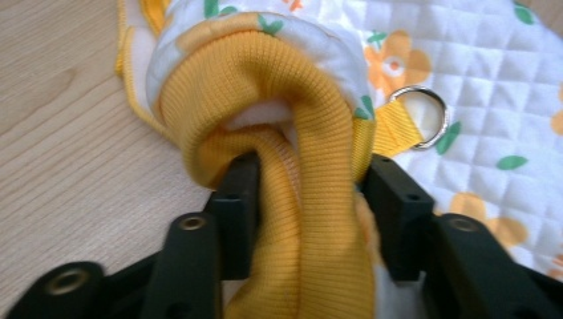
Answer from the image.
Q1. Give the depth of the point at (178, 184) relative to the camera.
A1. Somewhere near 11.0 cm.

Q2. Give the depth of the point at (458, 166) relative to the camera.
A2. Somewhere near 11.0 cm.

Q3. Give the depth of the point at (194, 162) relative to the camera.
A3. Somewhere near 8.3 cm.

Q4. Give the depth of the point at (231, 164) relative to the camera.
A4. Somewhere near 8.6 cm.

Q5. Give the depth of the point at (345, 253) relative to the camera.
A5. Somewhere near 7.4 cm.

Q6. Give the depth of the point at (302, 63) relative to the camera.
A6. Somewhere near 7.2 cm.

